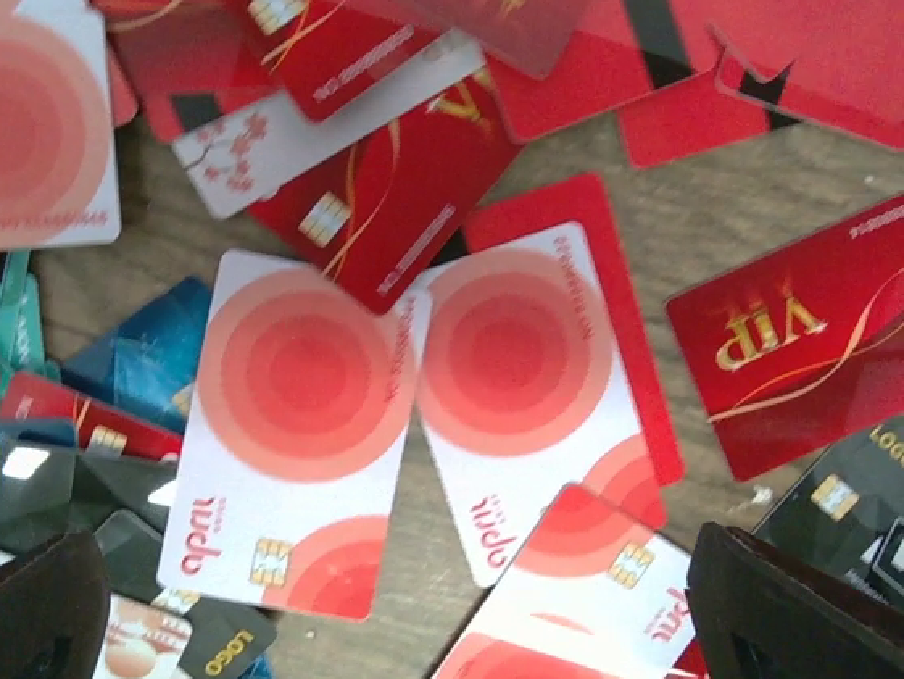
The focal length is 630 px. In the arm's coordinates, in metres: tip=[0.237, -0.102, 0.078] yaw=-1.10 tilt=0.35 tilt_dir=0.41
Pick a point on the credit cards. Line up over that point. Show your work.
Credit cards: at (300, 431)
Spot straight below the gripper: (392, 453)
Gap right in the picture ~ -0.024 m
Gap up in the picture ~ 0.006 m
Picture right, in the arm's axes = (cos(yaw), sin(yaw)) = (cos(-1.10), sin(-1.10)) = (0.454, -0.891)
Picture up, in the arm's axes = (-sin(yaw), cos(yaw)) = (0.891, 0.454)
Move = gap right * picture right + gap up * picture up = -0.024 * (0.454, -0.891) + 0.006 * (0.891, 0.454) = (-0.006, 0.024) m
New position = tip + move = (0.237, -0.102) + (-0.006, 0.024) = (0.231, -0.078) m
Distance to move = sqrt((-0.006)**2 + 0.024**2) = 0.025 m
Lined up to begin with (within 0.02 m)? 0.025 >= 0.02, so no
